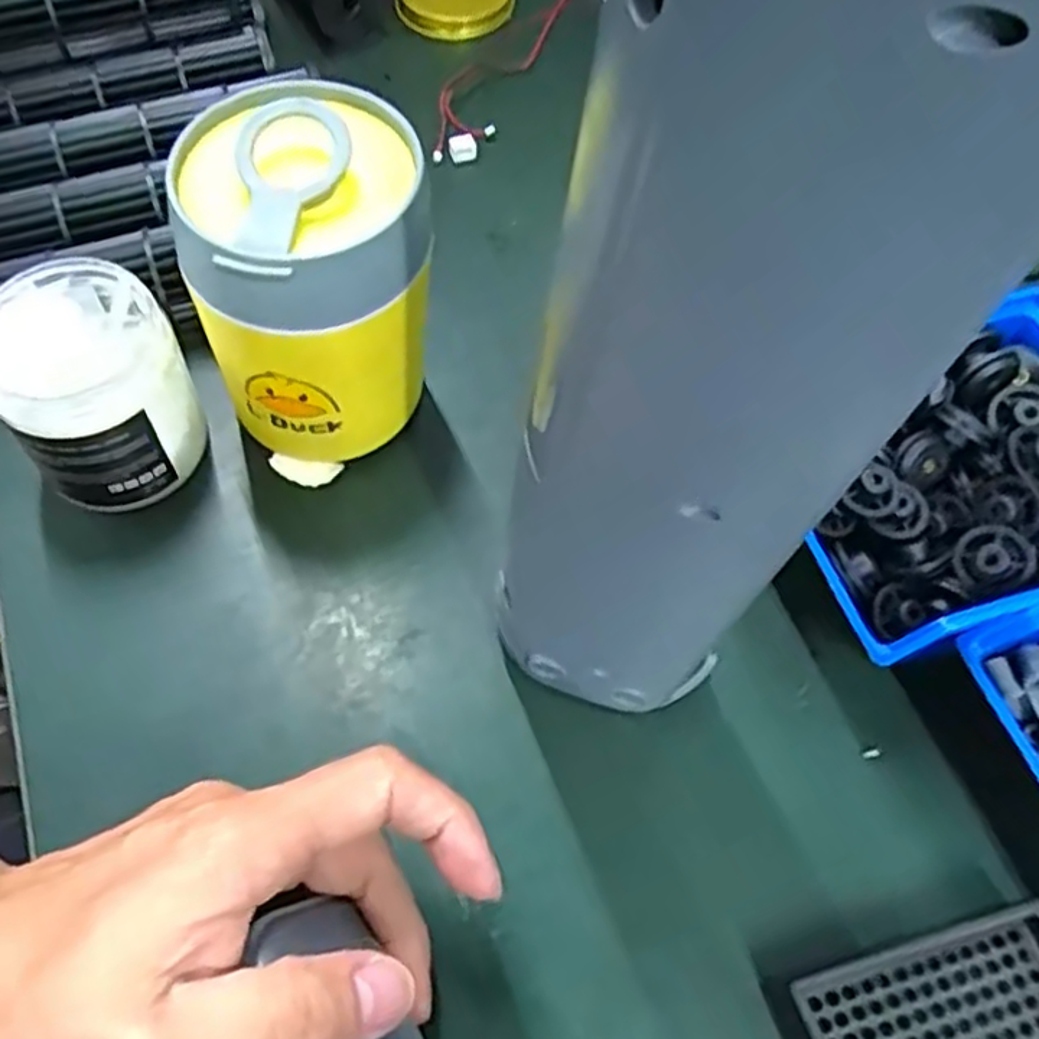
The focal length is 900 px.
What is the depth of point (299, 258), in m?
0.317
